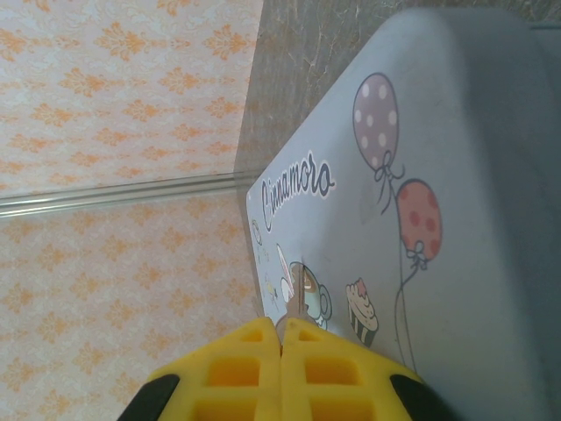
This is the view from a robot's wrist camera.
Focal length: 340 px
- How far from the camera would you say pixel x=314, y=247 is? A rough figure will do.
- Roughly 110 mm
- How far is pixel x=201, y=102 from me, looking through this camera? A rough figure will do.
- Roughly 540 mm
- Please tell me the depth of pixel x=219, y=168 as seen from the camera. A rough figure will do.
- Roughly 793 mm
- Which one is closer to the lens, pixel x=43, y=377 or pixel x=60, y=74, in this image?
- Pixel x=60, y=74
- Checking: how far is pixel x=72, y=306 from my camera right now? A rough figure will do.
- Roughly 695 mm
